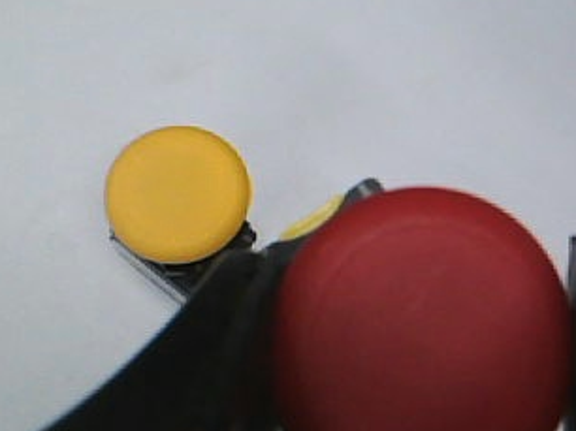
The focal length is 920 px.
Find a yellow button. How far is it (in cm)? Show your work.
Position in the image: (179, 187)
Edges: (106, 194), (251, 194)
Apparent span = 251 - 106 = 145 px
True span ≈ 3.8 cm
Depth = focal length * true span / apparent span = 920 * 3.8 / 145 = 24.1 cm
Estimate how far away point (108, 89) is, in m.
0.334
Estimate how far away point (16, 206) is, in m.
0.312
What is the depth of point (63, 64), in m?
0.333
